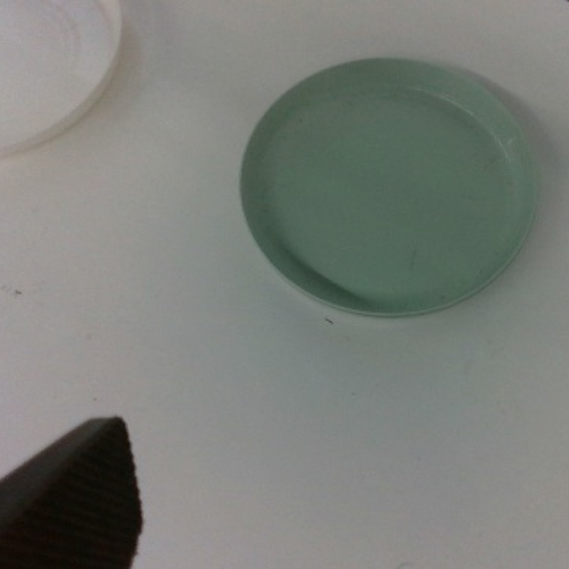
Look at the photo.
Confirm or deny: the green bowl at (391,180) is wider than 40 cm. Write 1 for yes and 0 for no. 0
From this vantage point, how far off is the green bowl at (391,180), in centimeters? Roughly 46.7 cm
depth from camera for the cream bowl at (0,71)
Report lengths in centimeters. Roughly 49.8 cm
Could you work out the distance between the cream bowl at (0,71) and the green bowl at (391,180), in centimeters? Roughly 28.3 cm
